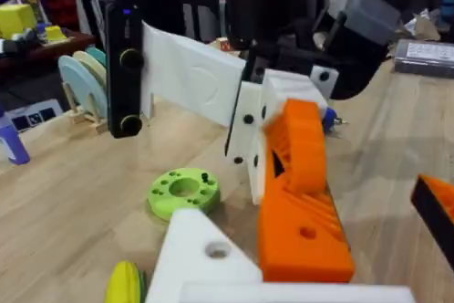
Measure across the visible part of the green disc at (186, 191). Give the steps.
Real span ≈ 8.7 cm
Edges: (148, 200), (218, 185)
Span in the image = sqrt((218 - 148)^2 + (200 - 185)^2) = 72 px
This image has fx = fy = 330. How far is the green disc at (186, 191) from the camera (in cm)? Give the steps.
Depth = focal length * real span / span in the image = 330 * 8.7 / 72 = 39.9 cm
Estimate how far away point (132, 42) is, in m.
0.276
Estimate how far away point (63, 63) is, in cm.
53.8
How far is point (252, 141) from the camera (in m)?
0.258
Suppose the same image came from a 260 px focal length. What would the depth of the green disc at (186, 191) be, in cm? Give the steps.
Depth = focal length * real span / span in the image = 260 * 8.7 / 72 = 31.4 cm
